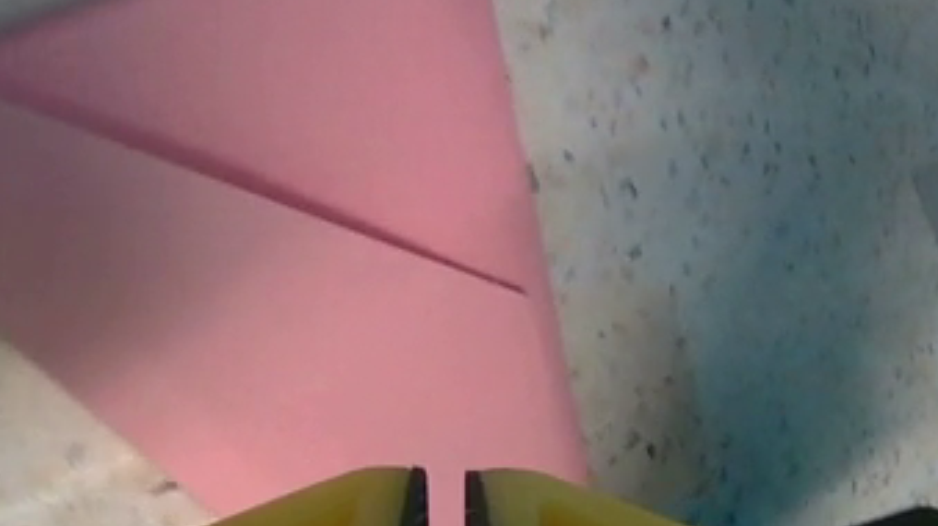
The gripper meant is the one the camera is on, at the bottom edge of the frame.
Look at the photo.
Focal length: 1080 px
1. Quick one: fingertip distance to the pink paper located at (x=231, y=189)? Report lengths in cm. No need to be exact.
5
